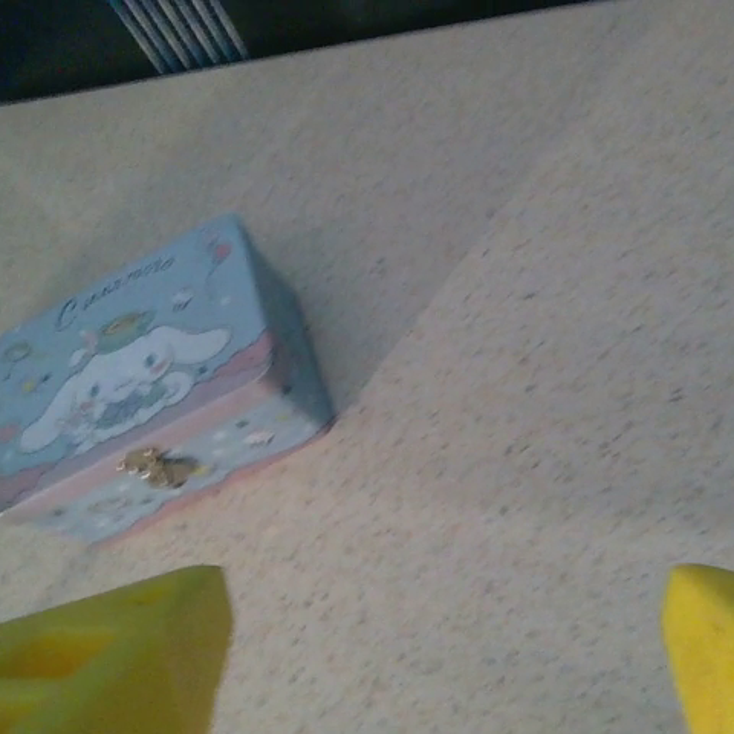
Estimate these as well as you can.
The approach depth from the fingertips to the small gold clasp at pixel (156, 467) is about 187 mm.
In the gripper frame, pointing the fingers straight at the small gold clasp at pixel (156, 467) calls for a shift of 148 mm to the left and 109 mm down.
